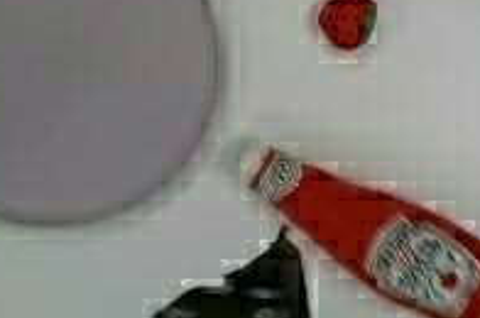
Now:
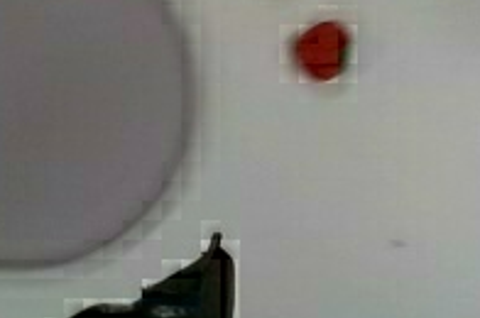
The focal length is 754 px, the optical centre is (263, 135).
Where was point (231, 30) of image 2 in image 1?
out of view
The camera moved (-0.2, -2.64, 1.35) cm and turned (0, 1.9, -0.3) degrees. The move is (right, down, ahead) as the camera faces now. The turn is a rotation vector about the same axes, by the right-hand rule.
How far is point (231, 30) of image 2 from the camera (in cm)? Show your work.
Match in image 1: out of view, so can't triangulate
Depth by eye ≈ 54.9 cm
